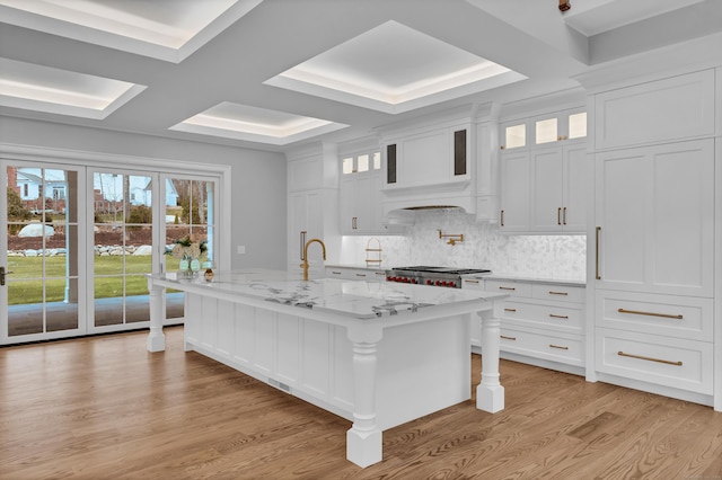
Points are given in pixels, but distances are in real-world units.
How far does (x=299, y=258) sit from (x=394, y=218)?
1961mm

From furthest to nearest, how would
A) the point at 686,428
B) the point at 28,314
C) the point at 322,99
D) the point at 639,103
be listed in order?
1. the point at 28,314
2. the point at 322,99
3. the point at 639,103
4. the point at 686,428

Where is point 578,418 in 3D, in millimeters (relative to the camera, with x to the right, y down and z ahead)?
(1448, 1192, 3279)

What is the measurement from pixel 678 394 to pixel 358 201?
167 inches

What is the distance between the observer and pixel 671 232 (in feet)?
11.9

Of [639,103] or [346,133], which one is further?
[346,133]

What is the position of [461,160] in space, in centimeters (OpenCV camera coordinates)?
(105, -83, 512)

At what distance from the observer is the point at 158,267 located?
643 centimetres

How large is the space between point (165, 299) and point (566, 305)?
503cm

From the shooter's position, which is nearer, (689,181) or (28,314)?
(689,181)

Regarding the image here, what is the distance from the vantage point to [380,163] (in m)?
6.09

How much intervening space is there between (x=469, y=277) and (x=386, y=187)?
5.12ft

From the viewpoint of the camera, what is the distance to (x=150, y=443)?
2.88 m

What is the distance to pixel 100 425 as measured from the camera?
3150mm

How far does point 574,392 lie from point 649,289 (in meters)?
0.98

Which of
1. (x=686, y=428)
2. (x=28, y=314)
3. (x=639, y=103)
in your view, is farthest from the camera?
(x=28, y=314)

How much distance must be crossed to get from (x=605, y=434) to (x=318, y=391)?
5.95 feet

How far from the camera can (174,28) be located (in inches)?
143

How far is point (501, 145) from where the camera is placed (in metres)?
5.06

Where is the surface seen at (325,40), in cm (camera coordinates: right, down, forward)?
(-24, -136, 335)

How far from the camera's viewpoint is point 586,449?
2.81 meters

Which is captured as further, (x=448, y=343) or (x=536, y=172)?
(x=536, y=172)

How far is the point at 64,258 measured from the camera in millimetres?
5758
